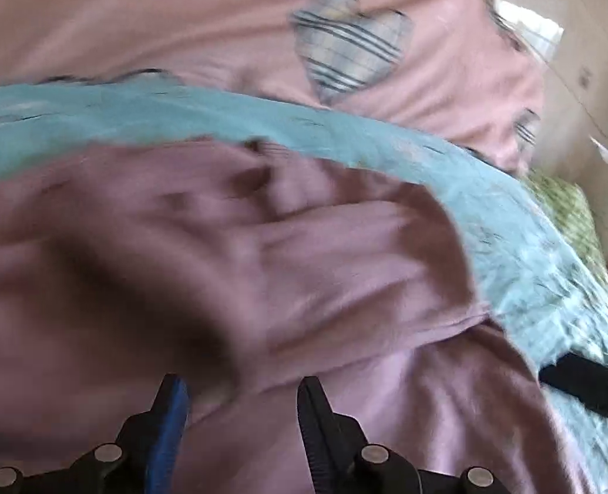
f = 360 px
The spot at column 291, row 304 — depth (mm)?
235 mm
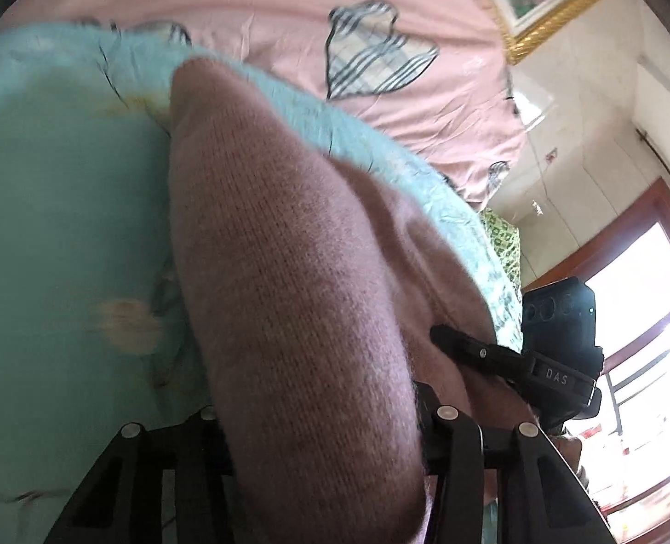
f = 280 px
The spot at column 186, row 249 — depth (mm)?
86 mm
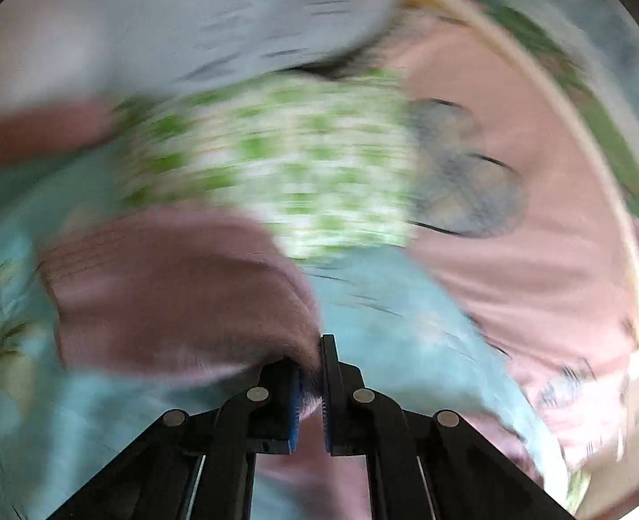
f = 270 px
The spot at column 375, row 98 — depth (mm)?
309 mm
